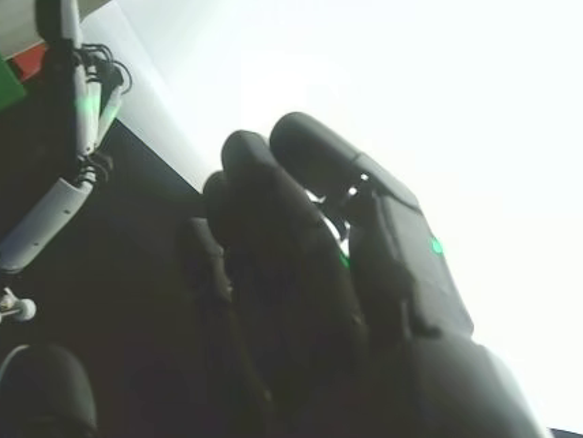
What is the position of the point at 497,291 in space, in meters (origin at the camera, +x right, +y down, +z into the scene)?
(0.258, 0.091, 0.569)

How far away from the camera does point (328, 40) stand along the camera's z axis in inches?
18.30

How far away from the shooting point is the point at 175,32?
529 millimetres

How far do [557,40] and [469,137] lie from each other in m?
0.111

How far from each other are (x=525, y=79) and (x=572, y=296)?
0.268m

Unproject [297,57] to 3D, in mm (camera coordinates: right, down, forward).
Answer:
(6, -168, 490)

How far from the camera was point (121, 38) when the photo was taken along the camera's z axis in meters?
0.564

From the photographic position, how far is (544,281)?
530mm

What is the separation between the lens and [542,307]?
1.816 feet

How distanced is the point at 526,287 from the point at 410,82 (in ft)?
0.936

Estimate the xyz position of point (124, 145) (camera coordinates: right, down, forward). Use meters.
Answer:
(-0.238, -0.104, 0.640)

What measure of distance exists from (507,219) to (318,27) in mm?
284

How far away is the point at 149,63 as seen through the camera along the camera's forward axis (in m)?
0.575

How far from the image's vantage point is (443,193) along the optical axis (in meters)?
0.516

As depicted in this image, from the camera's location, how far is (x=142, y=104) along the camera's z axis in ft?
1.997

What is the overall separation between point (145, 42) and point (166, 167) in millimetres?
174

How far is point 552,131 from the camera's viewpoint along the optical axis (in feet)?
1.400

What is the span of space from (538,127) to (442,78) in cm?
9.9
